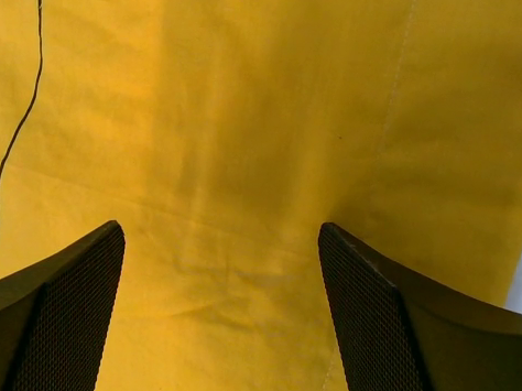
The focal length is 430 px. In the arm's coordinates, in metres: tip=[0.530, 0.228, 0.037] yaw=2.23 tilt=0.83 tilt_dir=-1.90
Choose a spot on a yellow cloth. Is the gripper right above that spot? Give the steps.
Yellow cloth: at (256, 79)
Spot straight below the gripper: (232, 223)
Gap right in the picture ~ 0.009 m
Gap up in the picture ~ 0.050 m
Picture right, in the arm's axes = (cos(yaw), sin(yaw)) = (cos(2.23), sin(2.23)) = (-0.612, 0.790)
Picture up, in the arm's axes = (-sin(yaw), cos(yaw)) = (-0.790, -0.612)
Move = gap right * picture right + gap up * picture up = 0.009 * (-0.612, 0.790) + 0.050 * (-0.790, -0.612) = (-0.045, -0.023) m
New position = tip + move = (0.530, 0.228) + (-0.045, -0.023) = (0.485, 0.205) m
Length of the move = sqrt((-0.045)**2 + (-0.023)**2) = 0.051 m
Lined up (within 0.02 m)? 0.051 >= 0.02, so no
